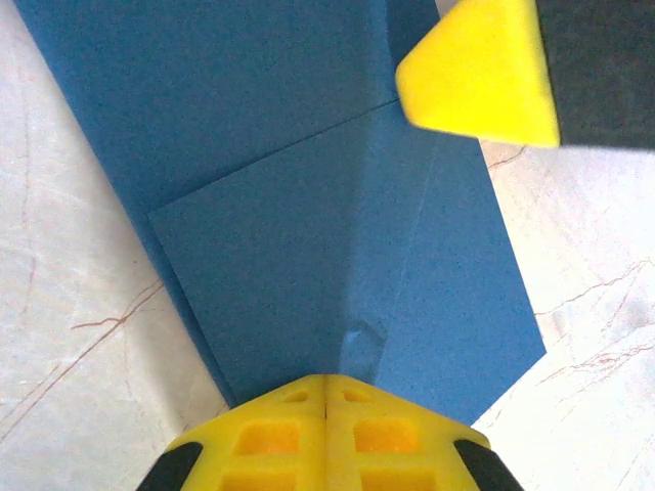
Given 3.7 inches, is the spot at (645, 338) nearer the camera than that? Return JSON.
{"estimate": false}

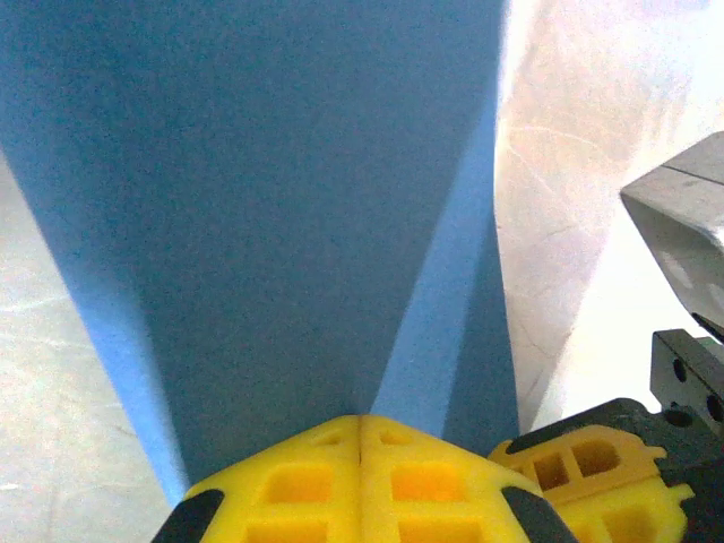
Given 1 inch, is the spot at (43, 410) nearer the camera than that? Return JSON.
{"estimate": false}

